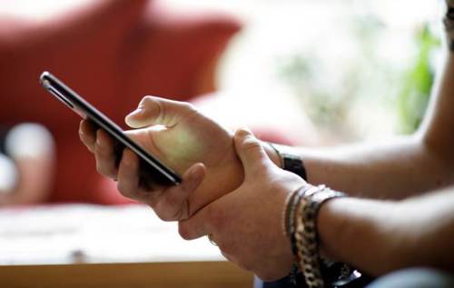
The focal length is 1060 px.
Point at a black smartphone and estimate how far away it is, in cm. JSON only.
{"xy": [122, 141], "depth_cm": 84.6}
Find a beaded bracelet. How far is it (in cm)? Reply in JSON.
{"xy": [310, 233], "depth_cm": 80.4}
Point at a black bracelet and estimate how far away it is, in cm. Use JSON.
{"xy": [290, 162], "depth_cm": 96.2}
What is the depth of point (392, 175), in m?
0.992
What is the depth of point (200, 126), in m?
0.936
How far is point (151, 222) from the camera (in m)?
1.190
